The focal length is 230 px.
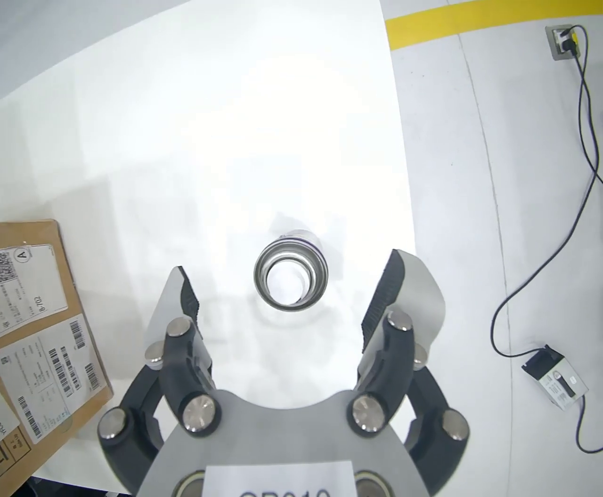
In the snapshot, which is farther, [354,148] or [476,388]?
[476,388]

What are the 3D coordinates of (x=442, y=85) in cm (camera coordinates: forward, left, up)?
(69.5, -50.5, 55.7)

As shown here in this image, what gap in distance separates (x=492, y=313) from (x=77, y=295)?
1131 mm

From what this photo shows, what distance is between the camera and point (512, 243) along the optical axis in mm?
749

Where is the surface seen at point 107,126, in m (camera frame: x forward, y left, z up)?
(0.216, 0.181, 0.126)

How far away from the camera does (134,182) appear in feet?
0.74

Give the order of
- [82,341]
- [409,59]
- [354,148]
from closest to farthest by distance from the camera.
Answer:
[354,148], [82,341], [409,59]

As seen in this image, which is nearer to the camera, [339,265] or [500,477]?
[339,265]

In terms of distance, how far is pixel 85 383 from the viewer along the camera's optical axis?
0.26m

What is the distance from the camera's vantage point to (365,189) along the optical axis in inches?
8.00

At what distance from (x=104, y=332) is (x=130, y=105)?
0.25m

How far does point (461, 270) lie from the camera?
30.84 inches

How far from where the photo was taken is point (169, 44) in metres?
0.20

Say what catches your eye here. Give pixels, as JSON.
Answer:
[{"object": "metal ring", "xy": [290, 274]}]

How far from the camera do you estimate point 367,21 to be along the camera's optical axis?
17.7 cm

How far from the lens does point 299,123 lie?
0.653 ft

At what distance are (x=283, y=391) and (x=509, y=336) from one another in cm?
100.7

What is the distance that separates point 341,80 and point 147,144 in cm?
19.1
